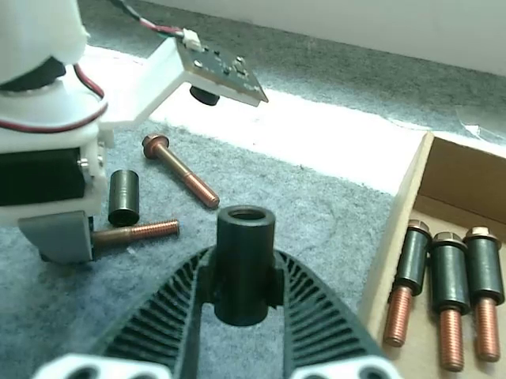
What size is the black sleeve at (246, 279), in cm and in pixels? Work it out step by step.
Actual span ≈ 4.1 cm
Opposite edges: (243, 326), (253, 205)
Span in the image = √((253 - 243)² + (326 - 205)²) = 121 px
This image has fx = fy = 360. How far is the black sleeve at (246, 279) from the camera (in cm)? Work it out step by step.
Distance from the camera = focal length × actual span / span in the image = 360 × 4.1 / 121 = 12.2 cm
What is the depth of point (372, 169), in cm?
27.2
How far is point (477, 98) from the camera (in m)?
0.348
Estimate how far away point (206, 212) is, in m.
0.235
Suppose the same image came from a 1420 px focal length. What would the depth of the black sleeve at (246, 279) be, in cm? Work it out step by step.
Distance from the camera = focal length × actual span / span in the image = 1420 × 4.1 / 121 = 48.1 cm
